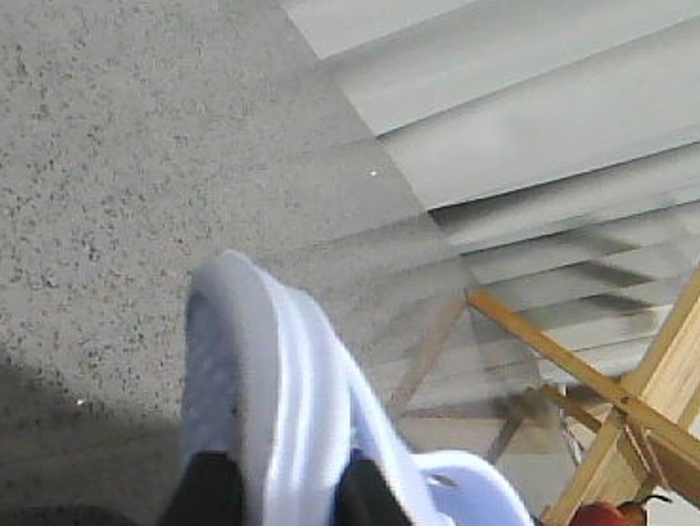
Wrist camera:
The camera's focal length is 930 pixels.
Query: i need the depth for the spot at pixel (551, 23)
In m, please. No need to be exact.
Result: roughly 0.69 meters
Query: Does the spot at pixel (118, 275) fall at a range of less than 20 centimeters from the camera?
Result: no
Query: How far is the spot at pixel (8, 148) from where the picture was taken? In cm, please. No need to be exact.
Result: roughly 29 centimeters
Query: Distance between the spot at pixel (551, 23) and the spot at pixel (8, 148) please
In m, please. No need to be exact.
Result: roughly 0.50 meters
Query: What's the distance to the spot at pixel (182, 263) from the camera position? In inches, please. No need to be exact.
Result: roughly 15 inches
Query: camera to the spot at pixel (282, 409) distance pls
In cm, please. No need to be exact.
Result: roughly 11 centimeters
